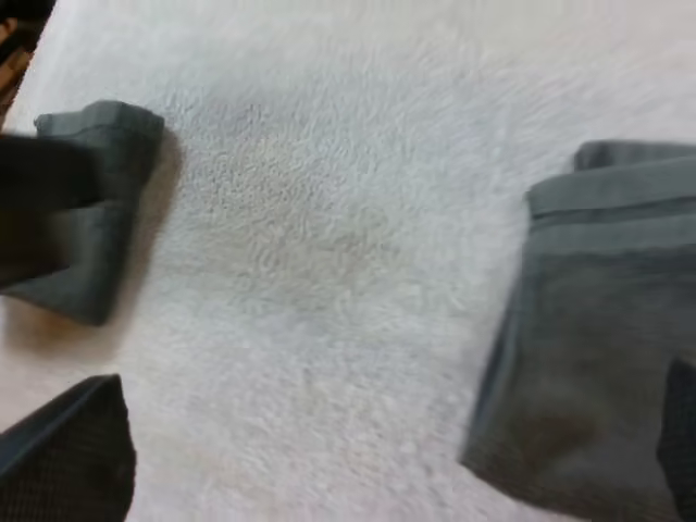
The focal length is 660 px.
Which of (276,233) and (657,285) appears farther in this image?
(276,233)

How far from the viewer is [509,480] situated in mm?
288

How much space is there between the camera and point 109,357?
1.433ft

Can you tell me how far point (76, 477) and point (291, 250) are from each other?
0.975ft

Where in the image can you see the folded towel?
(109,164)

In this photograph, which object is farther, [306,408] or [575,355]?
[306,408]

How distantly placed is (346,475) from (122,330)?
19.5 cm

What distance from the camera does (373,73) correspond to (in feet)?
1.244

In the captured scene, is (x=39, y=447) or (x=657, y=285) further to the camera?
(x=657, y=285)

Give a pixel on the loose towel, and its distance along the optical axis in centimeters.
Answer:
[599,359], 28.0 centimeters

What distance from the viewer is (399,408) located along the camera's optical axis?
32.2cm

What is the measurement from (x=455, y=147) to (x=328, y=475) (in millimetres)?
178

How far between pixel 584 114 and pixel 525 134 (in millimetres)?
28

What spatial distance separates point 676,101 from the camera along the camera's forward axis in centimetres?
28.7

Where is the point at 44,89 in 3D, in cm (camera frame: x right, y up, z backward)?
(-26.0, 15.1, -55.6)

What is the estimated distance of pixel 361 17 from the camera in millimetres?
393

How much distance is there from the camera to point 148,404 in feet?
1.340

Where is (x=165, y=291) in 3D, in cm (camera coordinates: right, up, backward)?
(-12.2, -1.3, -42.5)

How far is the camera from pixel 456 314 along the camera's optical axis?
0.319m
